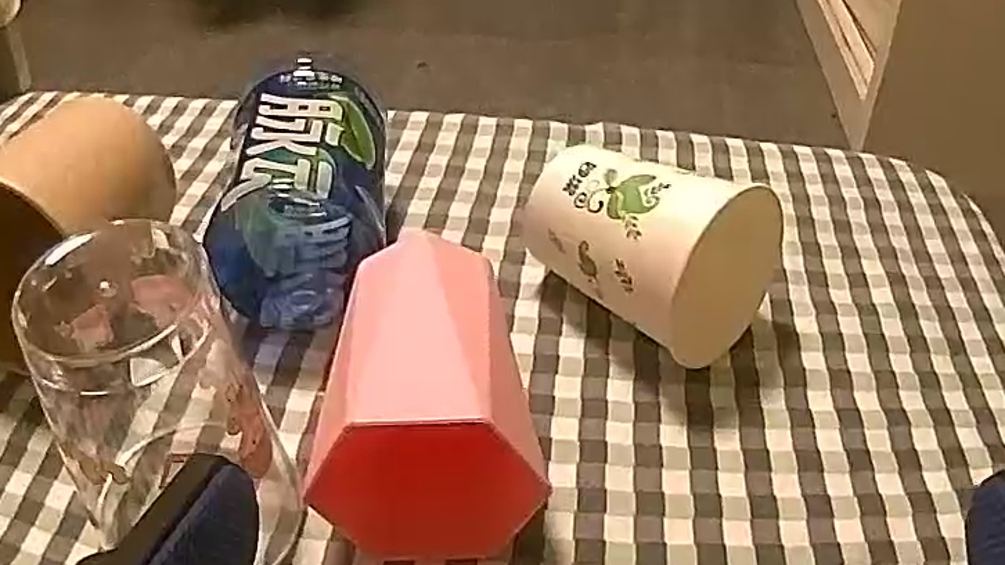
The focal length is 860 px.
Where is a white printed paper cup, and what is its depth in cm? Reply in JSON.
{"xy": [659, 254], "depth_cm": 29.1}
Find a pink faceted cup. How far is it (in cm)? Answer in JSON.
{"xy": [424, 399], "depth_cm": 21.7}
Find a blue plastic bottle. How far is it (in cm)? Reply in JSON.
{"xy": [299, 191], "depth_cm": 27.9}
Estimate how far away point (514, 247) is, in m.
0.371
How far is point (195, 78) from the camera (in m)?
1.568
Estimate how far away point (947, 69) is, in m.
1.283
